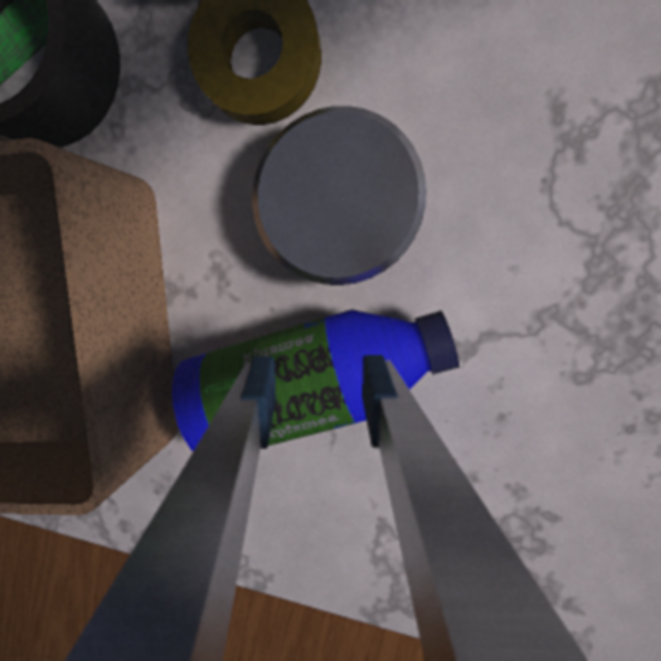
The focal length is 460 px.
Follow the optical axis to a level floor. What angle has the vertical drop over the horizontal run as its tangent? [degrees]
81°
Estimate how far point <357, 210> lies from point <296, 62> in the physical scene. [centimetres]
8.2 cm
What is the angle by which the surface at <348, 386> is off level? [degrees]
6°
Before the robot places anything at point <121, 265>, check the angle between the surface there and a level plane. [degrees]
90°
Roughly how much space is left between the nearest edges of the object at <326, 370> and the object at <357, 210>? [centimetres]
1.2 cm
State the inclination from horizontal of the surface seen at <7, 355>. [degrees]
0°
